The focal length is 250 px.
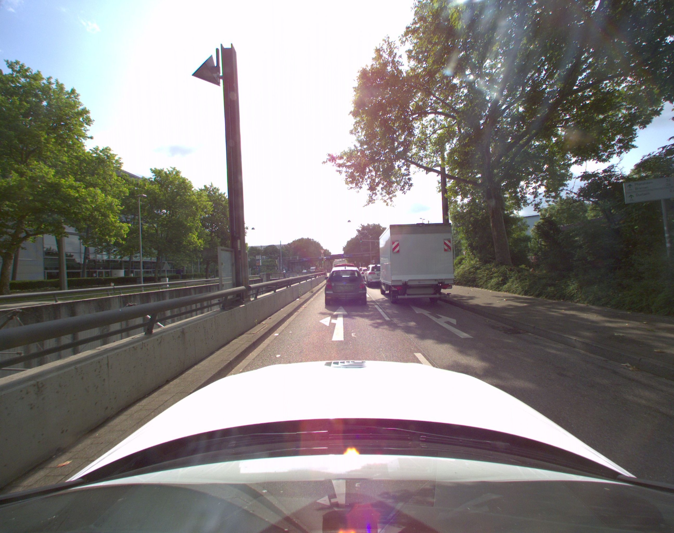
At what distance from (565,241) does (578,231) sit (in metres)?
0.71

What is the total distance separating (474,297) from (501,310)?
9.87 ft

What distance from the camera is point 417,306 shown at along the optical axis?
31.6 feet

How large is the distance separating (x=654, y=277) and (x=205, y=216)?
47.5 m

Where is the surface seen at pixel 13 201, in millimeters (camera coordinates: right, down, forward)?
(-20323, -3897, 15602)

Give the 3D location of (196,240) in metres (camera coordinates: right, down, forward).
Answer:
(-19.23, -3.24, 33.38)

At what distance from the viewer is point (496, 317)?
7.12m

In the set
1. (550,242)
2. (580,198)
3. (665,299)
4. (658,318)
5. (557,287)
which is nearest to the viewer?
(658,318)

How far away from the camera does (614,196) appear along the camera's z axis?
20.8 ft

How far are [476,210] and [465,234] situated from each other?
175 cm

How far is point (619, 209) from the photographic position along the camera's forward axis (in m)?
7.14

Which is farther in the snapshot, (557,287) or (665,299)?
(557,287)

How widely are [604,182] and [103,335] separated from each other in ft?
62.7

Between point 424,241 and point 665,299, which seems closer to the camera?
point 665,299

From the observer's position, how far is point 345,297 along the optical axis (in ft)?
33.6

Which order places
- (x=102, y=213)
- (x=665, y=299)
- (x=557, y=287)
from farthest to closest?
1. (x=102, y=213)
2. (x=557, y=287)
3. (x=665, y=299)

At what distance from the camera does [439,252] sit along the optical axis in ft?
31.9

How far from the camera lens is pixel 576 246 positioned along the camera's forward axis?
342 inches

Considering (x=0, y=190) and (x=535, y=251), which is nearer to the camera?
(x=535, y=251)

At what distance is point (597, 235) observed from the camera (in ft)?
27.5

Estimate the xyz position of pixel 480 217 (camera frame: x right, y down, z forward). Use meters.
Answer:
(8.53, -2.85, 15.50)

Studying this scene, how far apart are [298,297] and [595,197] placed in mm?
11528

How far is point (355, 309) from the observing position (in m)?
9.22
